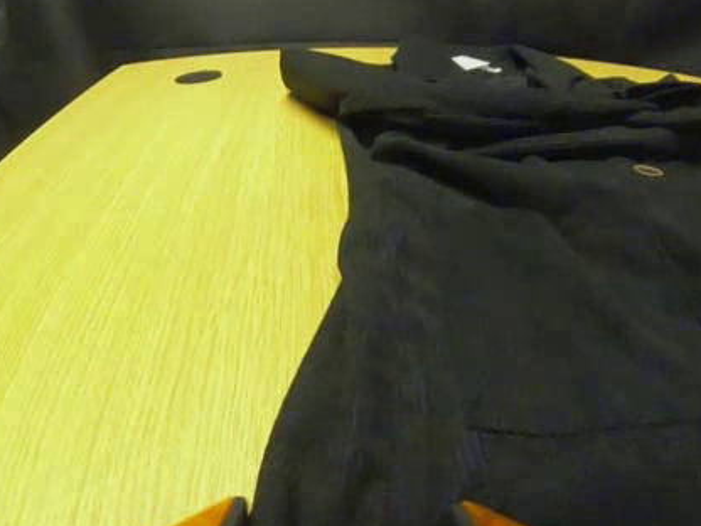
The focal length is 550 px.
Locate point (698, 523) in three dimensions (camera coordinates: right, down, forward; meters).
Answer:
(0.109, 0.090, 0.122)

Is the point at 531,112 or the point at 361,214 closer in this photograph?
the point at 361,214

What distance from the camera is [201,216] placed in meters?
0.279

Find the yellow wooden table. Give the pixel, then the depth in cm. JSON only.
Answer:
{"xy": [69, 326], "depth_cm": 20.3}

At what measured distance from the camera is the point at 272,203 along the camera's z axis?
11.50 inches

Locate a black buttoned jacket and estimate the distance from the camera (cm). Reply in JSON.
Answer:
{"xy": [609, 358], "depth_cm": 18.5}

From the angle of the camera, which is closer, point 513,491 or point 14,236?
point 513,491

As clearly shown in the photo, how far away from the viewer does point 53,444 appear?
0.152 metres

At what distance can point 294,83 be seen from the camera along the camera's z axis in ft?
1.346

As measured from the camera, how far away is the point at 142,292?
0.732ft

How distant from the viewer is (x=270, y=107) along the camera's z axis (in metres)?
0.441

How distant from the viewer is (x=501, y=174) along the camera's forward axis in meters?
0.285

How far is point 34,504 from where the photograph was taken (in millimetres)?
131

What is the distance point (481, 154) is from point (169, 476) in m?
0.274

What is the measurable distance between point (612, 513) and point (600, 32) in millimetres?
951

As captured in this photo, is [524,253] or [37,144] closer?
[524,253]

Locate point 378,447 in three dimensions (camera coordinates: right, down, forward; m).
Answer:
(0.009, 0.064, 0.154)

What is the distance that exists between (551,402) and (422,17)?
0.797 meters

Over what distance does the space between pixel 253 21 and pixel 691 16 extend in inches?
32.19
